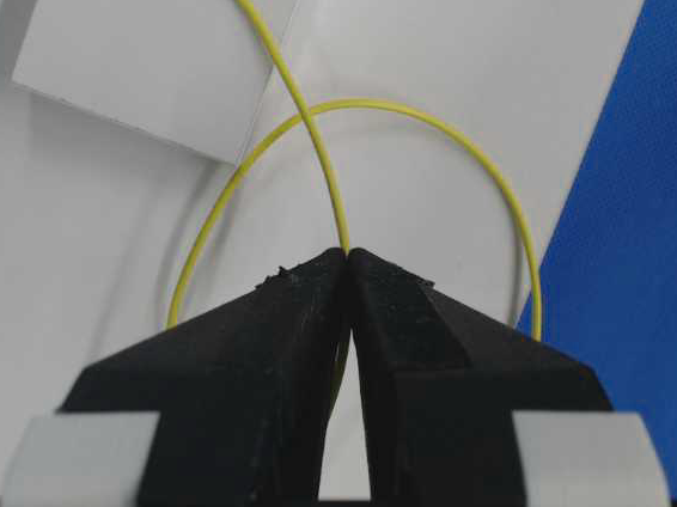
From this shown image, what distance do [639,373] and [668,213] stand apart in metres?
0.053

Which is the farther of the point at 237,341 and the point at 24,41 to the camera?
the point at 24,41

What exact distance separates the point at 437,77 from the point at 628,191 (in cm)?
7.3

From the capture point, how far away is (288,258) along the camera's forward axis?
0.698 ft

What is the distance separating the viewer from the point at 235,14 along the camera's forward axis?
0.176 m

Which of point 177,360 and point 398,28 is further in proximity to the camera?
point 398,28

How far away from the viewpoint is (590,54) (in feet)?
0.710

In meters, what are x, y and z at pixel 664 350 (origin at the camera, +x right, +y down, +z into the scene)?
(0.105, 0.031, 0.245)

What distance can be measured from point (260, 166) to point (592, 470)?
15.2cm

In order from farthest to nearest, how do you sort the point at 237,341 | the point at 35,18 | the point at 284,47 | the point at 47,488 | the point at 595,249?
the point at 595,249 → the point at 284,47 → the point at 35,18 → the point at 237,341 → the point at 47,488

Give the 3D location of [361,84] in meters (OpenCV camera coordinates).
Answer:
(0.006, -0.046, 0.207)

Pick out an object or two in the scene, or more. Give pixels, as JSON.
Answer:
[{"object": "wire", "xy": [323, 163]}]

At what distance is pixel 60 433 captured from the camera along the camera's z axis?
0.069 meters

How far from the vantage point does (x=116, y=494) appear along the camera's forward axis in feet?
0.208

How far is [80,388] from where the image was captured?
75 mm

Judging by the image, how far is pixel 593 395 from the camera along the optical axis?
0.241 ft

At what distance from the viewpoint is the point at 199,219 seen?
200 millimetres

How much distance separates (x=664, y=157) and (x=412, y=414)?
0.623ft
